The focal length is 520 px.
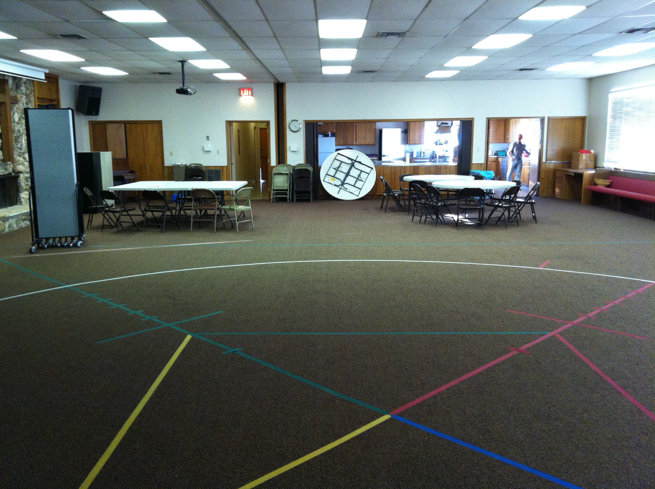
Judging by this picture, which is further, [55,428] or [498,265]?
[498,265]

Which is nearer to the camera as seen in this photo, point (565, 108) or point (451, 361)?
point (451, 361)

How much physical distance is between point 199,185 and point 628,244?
7407mm

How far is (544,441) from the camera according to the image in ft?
8.68

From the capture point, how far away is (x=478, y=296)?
5051 mm

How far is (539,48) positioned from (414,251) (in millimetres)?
5121

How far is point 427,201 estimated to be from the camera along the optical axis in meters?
10.2

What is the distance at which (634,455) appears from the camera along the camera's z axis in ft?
8.27

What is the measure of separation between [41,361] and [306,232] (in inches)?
218

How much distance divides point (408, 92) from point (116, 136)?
810 centimetres

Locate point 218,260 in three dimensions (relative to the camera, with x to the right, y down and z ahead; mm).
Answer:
(-1411, 202, 6789)

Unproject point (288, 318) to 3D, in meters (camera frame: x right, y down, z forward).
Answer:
(-0.33, 0.64, 4.50)

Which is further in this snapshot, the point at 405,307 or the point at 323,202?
the point at 323,202

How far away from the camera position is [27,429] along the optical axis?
110 inches

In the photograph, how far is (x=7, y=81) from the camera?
1059cm

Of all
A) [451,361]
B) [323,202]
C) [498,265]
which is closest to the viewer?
[451,361]

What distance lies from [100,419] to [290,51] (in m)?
8.14

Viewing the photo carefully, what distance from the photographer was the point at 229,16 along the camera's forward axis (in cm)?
712

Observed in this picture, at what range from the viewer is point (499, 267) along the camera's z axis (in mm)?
6238

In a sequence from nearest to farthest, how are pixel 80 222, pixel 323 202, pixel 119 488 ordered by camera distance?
pixel 119 488, pixel 80 222, pixel 323 202

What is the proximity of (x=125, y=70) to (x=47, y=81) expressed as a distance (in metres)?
2.13

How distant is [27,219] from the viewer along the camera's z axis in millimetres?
10219

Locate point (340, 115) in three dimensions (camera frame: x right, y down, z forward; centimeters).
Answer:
(35, -352, 1427)
